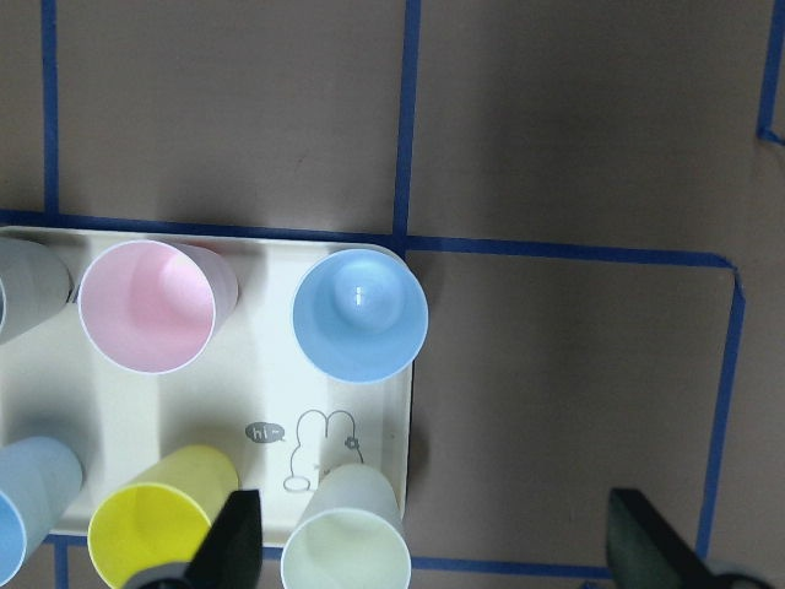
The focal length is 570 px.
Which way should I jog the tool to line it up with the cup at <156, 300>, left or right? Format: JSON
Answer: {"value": "left"}
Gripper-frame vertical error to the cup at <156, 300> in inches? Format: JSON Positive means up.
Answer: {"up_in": 1.2}
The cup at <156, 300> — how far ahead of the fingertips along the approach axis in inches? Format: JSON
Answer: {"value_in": 8.8}
